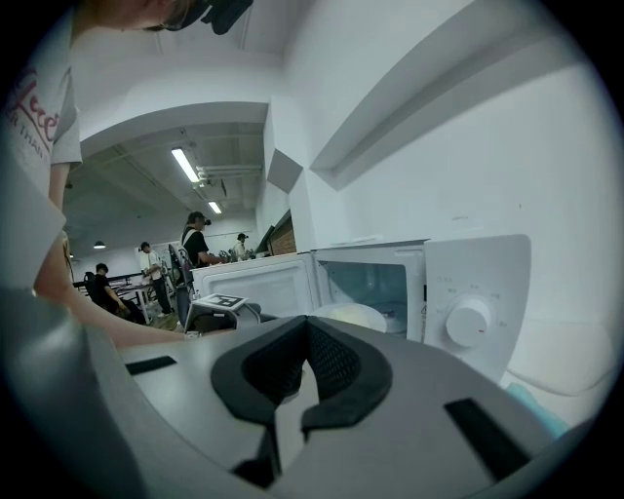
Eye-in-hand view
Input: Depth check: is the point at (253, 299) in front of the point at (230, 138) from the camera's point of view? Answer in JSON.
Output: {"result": true}
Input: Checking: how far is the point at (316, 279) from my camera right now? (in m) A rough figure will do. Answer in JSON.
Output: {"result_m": 0.4}
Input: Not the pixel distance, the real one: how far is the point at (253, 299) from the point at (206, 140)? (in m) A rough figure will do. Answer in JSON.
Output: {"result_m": 3.2}
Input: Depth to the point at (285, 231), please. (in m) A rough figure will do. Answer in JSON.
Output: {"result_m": 2.5}
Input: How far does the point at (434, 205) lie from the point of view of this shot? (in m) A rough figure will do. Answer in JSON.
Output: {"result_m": 0.4}
